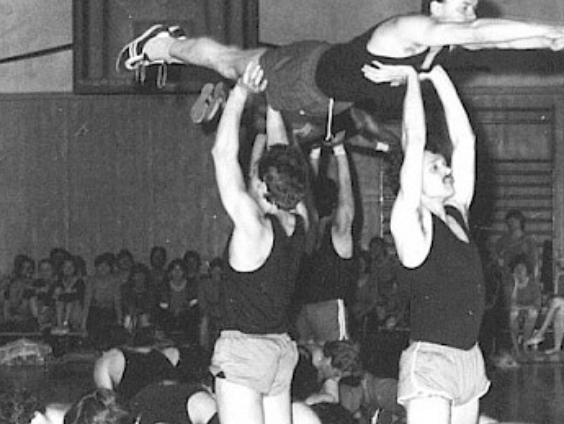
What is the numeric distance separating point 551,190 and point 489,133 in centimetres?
84

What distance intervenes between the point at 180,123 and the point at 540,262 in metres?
3.88

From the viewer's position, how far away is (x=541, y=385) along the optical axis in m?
12.1

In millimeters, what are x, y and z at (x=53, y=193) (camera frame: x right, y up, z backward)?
(-2318, 180, -16522)

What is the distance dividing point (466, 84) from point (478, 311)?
11.4 meters

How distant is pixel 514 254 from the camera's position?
1494 cm

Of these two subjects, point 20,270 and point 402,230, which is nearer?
point 402,230

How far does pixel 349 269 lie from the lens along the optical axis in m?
9.64

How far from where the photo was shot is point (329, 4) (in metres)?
16.4

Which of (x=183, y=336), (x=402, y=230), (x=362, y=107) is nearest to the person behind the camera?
(x=402, y=230)

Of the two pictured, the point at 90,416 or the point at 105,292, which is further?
the point at 105,292

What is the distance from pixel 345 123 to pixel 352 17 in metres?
8.45

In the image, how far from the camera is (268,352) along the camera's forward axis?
5431 mm

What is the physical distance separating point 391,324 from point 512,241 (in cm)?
257

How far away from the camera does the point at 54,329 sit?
1480 cm

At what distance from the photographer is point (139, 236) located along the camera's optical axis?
16513 millimetres

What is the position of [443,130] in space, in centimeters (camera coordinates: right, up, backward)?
(115, 58, -1149)

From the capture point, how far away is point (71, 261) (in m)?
15.3

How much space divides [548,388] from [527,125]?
4867mm

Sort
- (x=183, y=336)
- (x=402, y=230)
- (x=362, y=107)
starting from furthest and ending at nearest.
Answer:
(x=183, y=336), (x=362, y=107), (x=402, y=230)

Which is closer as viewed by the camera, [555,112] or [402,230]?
[402,230]

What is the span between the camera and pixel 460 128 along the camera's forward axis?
204 inches

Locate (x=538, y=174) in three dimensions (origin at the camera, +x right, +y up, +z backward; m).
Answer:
(2.55, 0.37, -16.12)
